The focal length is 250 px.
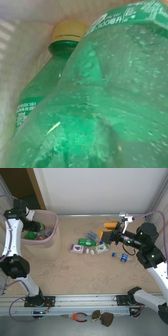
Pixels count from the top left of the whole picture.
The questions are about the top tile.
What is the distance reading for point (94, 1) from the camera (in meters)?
0.165

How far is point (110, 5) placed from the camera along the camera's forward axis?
0.564 ft

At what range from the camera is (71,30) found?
17.9 cm

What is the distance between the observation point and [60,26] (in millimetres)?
183

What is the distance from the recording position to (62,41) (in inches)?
6.99

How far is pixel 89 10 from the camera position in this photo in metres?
0.175

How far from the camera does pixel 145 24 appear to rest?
0.121 meters

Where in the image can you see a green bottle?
(116, 135)
